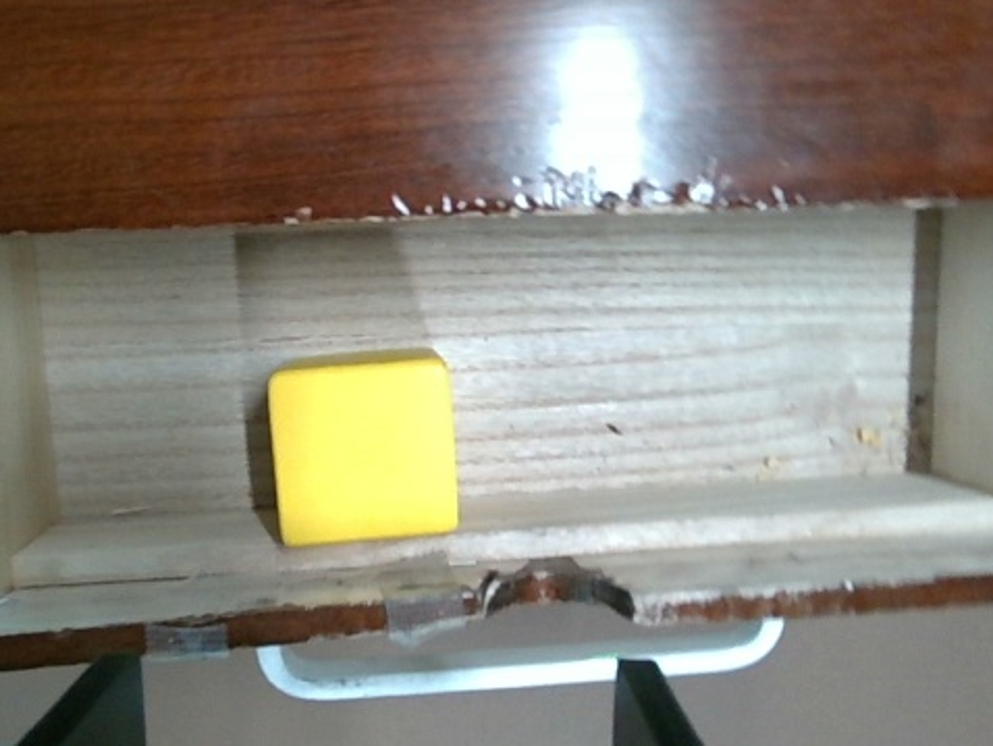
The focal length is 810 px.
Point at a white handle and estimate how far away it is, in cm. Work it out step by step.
Position in the image: (705, 647)
Edge pixels: (267, 675), (773, 648)
Size in the image = sqrt((773 - 267)^2 + (675 - 648)^2) = 507 px
Physical size ≈ 16.8 cm
Depth = focal length * physical size / size in the image = 810 * 16.8 / 507 = 26.8 cm
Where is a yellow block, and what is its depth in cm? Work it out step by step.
Position in the image: (362, 422)
Edge pixels: (273, 454), (453, 439)
Size in the image = sqrt((453 - 273)^2 + (454 - 439)^2) = 181 px
Physical size ≈ 5.0 cm
Depth = focal length * physical size / size in the image = 810 * 5.0 / 181 = 22.4 cm
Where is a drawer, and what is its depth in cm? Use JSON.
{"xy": [796, 412], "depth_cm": 28.6}
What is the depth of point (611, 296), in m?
0.278
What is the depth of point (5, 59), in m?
0.173
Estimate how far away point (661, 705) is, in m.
0.128
